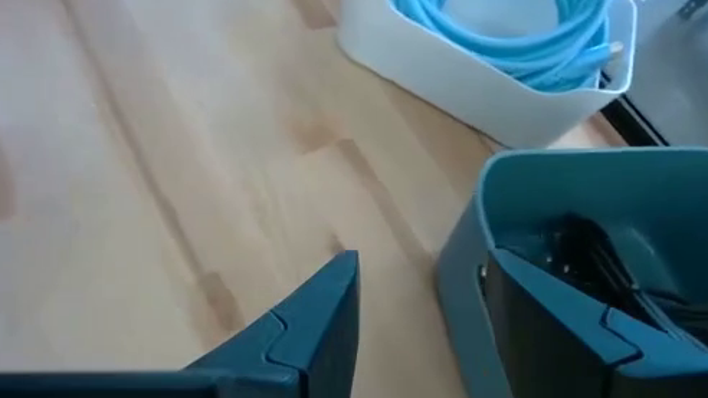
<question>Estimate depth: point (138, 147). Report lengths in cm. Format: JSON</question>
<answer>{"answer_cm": 26.2}</answer>
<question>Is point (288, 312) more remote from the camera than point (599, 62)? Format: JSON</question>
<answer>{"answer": false}</answer>
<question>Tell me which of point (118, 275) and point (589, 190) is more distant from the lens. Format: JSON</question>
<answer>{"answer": "point (589, 190)"}</answer>
